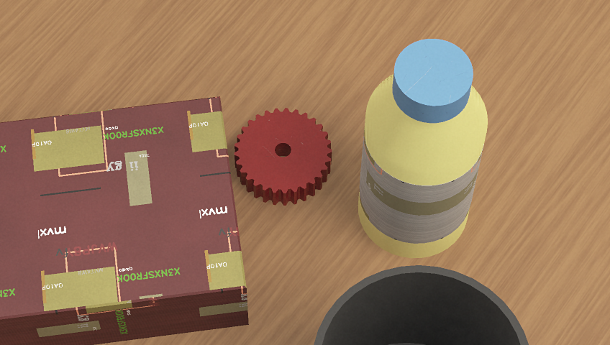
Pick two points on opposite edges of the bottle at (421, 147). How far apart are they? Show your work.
Real size ≈ 4.7 cm
Edge pixels: (363, 142), (481, 154)
Apparent size = √((481 - 363)² + (154 - 142)²) = 119 px
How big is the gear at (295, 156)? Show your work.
Real size ≈ 4.3 cm
Edge pixels: (234, 156), (331, 156)
Apparent size = 331 - 234 = 97 px
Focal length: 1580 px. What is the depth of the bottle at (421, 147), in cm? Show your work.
Depth = focal length · real size / apparent size = 1580 · 4.7 / 119 = 62.4 cm
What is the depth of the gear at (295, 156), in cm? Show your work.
Depth = focal length · real size / apparent size = 1580 · 4.3 / 97 = 70.0 cm
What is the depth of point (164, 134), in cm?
67.0
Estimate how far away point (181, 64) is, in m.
0.734
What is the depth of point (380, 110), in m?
0.619
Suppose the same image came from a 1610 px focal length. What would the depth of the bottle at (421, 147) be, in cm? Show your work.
Depth = focal length · real size / apparent size = 1610 · 4.7 / 119 = 63.6 cm
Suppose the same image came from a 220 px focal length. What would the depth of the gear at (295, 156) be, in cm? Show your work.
Depth = focal length · real size / apparent size = 220 · 4.3 / 97 = 9.8 cm
